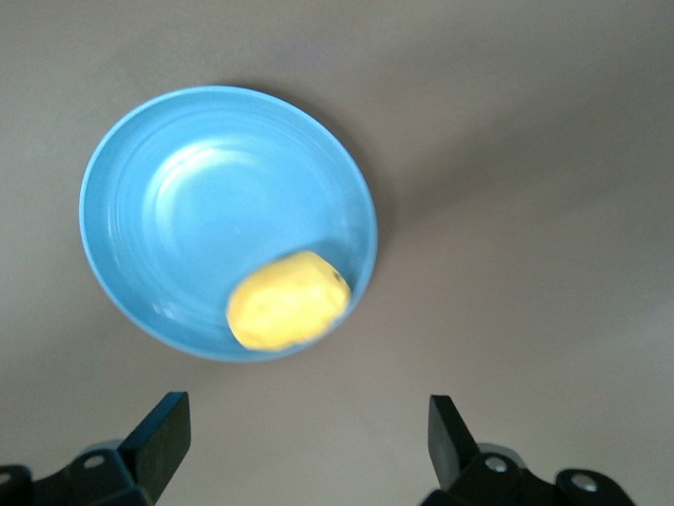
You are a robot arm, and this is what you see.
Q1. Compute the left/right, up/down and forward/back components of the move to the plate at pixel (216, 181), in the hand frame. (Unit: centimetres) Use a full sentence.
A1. My fingers reach the plate at pixel (216, 181) once I move 7.5cm to the left, 9.6cm up and 13.6cm forward.

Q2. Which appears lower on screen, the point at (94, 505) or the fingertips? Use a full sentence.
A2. The point at (94, 505) is lower in the picture.

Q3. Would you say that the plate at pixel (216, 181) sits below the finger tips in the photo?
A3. No.

